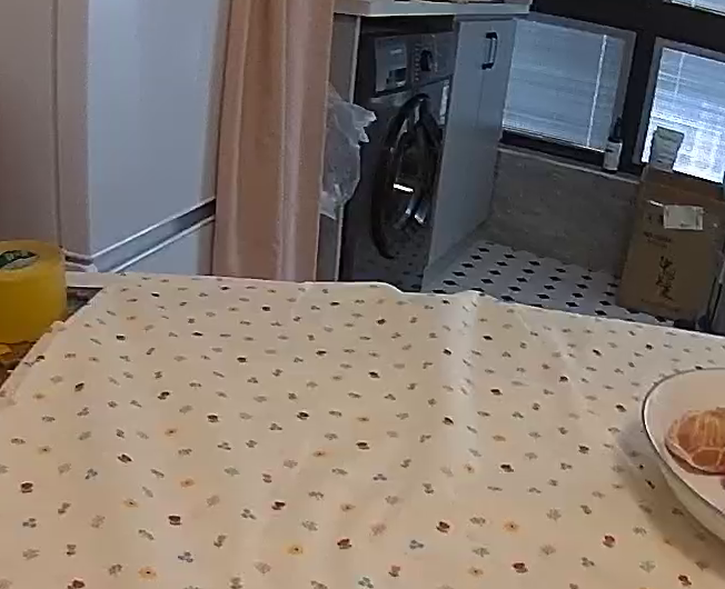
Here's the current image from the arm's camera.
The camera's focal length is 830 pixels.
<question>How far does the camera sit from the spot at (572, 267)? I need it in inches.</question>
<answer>I'd estimate 115.6 inches.</answer>
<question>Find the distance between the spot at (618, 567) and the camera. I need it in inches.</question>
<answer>Roughly 15.4 inches.</answer>
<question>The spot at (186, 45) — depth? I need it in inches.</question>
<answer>Approximately 46.8 inches.</answer>
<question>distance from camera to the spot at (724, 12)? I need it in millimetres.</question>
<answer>2584 millimetres or so.</answer>
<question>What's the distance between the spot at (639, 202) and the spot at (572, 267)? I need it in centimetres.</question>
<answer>My estimate is 44.0 centimetres.</answer>
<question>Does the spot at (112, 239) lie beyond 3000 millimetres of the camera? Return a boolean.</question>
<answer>false</answer>
